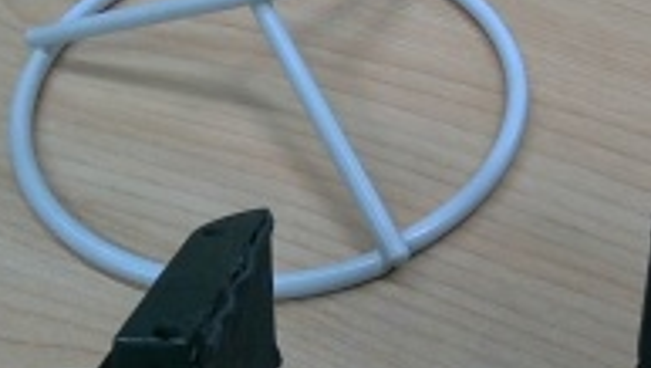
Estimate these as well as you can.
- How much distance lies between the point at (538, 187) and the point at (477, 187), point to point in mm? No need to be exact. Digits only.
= 17
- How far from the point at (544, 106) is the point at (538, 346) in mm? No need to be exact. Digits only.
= 72
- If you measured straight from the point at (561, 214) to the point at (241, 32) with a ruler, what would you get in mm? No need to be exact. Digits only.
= 108
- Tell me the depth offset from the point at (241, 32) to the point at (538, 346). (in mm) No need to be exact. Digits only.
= -71
